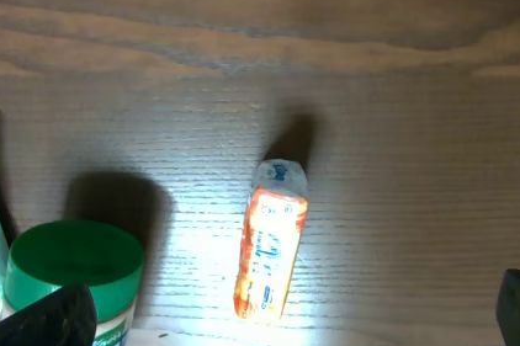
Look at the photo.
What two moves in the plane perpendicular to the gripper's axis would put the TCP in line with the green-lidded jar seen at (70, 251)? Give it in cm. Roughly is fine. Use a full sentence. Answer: Aligning the claw with the green-lidded jar seen at (70, 251) in gripper coordinates takes 12 centimeters left and 6 centimeters down.
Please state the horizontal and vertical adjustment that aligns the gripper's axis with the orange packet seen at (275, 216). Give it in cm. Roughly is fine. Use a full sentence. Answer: The alignment correction needed for the orange packet seen at (275, 216) in the tool frame is 1 centimeter left and 3 centimeters down.
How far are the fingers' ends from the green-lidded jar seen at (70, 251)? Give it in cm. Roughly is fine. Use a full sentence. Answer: The gap between the jaw tips and the green-lidded jar seen at (70, 251) is about 16 centimeters.
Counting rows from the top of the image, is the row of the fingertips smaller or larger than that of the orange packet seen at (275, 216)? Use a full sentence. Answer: The row number is larger for the fingertips.
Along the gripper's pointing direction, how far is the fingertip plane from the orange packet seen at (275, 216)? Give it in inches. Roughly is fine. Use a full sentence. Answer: The axial distance from the jaws to the orange packet seen at (275, 216) is 3 inches.
